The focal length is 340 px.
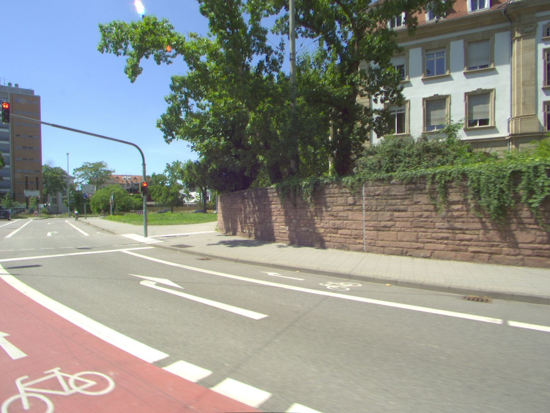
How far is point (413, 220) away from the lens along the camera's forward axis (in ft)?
33.3

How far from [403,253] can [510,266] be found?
2.59 m

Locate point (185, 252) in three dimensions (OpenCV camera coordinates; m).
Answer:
(-3.52, 1.73, 12.96)

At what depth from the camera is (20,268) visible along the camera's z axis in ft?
28.9

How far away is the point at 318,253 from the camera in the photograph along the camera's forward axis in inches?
445

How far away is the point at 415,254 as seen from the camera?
1010 cm

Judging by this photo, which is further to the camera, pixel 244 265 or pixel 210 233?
pixel 210 233

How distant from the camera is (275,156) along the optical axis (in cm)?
1424

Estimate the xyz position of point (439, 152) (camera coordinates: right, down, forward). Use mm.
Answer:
(5004, -1566, 10615)

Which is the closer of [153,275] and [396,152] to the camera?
[153,275]

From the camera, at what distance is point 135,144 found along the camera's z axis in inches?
751

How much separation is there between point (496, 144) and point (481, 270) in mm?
23141

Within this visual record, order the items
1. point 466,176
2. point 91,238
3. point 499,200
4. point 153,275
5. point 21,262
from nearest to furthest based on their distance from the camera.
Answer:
point 153,275
point 499,200
point 466,176
point 21,262
point 91,238

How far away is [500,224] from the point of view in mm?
8778

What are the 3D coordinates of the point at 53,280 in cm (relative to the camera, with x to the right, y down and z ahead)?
(-505, 162, 740)

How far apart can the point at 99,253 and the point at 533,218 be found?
13.4 m

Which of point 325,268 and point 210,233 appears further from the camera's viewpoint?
point 210,233

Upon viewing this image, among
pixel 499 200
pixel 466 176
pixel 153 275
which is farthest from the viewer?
pixel 466 176

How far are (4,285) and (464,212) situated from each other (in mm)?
11135

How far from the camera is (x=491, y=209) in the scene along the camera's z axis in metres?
8.80

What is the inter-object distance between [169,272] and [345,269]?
4.58 m

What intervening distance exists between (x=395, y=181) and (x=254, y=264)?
4.93 metres

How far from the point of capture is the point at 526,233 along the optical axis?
8.51 m
